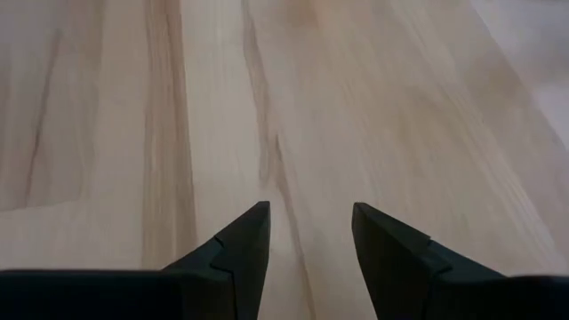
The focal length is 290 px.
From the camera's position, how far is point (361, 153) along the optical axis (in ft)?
0.52

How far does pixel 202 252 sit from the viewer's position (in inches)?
2.60

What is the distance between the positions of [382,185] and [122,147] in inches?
5.22

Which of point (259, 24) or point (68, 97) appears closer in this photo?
point (68, 97)

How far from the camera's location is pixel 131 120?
0.480ft

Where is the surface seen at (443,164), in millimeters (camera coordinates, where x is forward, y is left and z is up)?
(162, -89, -1)

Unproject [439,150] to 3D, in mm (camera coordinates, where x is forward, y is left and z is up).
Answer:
(165, -89, 7)

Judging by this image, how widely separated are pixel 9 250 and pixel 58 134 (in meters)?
0.05

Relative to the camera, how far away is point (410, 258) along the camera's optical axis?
66mm

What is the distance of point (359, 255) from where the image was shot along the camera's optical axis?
98 mm

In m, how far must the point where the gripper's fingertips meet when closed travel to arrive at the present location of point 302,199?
0.03

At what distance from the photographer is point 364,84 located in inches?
7.01

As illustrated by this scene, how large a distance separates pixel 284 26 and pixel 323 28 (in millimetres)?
27

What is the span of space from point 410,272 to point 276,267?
0.235ft

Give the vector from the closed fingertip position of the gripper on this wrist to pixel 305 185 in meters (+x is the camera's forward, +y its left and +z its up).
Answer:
(0.036, 0.000, 0.007)

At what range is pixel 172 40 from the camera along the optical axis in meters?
0.17

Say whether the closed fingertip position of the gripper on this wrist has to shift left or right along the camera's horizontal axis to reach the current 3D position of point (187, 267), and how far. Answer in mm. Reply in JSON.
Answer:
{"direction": "left", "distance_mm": 31}

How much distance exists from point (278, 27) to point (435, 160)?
0.419 feet

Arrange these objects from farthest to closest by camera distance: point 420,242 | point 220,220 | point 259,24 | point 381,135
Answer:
point 259,24 > point 381,135 > point 220,220 > point 420,242

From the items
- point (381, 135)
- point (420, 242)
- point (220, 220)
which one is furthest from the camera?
point (381, 135)

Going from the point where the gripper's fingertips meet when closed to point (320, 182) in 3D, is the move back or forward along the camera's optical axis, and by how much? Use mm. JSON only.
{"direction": "forward", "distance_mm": 37}

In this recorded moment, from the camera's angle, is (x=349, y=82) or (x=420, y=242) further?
(x=349, y=82)

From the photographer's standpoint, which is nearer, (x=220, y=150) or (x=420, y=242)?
(x=420, y=242)

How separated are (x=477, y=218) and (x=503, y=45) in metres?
0.15

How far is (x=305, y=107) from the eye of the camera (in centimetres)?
16.5

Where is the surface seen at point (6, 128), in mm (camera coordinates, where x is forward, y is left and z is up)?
(136, 133, 16)

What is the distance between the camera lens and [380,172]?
0.15 metres
